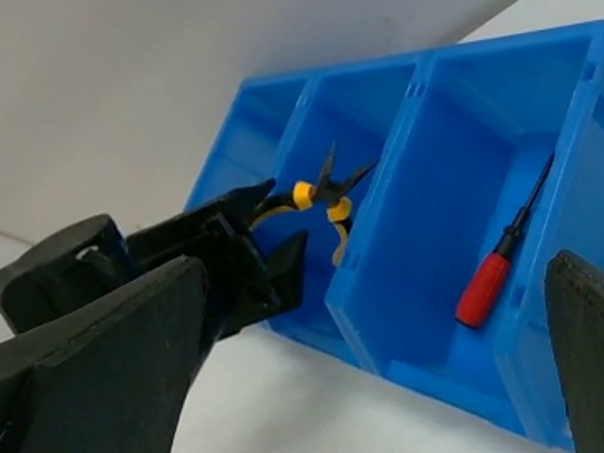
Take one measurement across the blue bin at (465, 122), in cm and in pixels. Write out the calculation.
True size ~ 23.7 cm
Edges: (364, 368), (481, 42)
Size in the image = sqrt((481 - 364)**2 + (368 - 42)**2) = 346 px
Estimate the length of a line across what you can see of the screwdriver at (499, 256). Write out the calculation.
True size ~ 14.3 cm
Edges: (466, 325), (550, 155)
Size in the image = sqrt((550 - 466)**2 + (325 - 155)**2) = 190 px
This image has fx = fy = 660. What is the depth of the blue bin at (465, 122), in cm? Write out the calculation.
Depth = focal length * true size / size in the image = 660 * 23.7 / 346 = 45.2 cm
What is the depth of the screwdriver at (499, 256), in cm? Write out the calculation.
Depth = focal length * true size / size in the image = 660 * 14.3 / 190 = 49.7 cm
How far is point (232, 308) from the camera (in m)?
0.45
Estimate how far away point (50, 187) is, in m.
0.84
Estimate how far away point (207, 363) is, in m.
0.73
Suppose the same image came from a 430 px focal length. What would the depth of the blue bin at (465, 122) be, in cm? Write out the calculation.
Depth = focal length * true size / size in the image = 430 * 23.7 / 346 = 29.5 cm
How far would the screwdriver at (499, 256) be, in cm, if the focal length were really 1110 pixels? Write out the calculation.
Depth = focal length * true size / size in the image = 1110 * 14.3 / 190 = 83.5 cm
